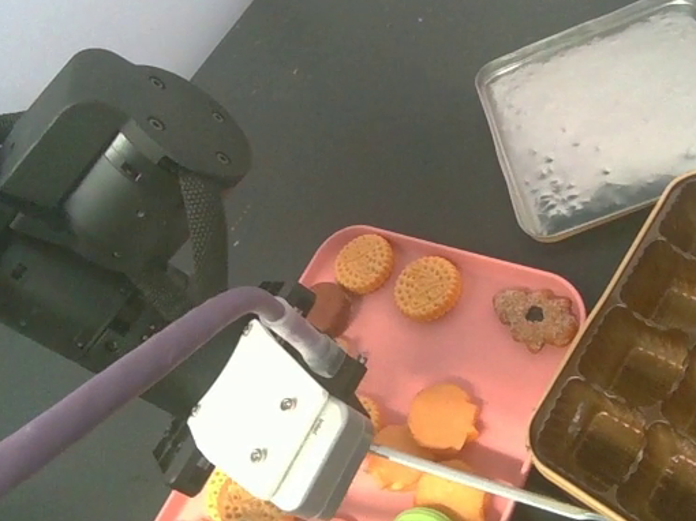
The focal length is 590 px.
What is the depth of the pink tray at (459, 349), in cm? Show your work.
Actual size ≈ 12.1 cm
Edges: (398, 421), (459, 250)
Size in the image = sqrt((459 - 398)^2 + (421 - 250)^2) = 182 px
Depth = focal length * actual size / size in the image = 590 * 12.1 / 182 = 39.2 cm
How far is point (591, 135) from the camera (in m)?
0.423
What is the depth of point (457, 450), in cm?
33.2
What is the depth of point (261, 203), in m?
0.560
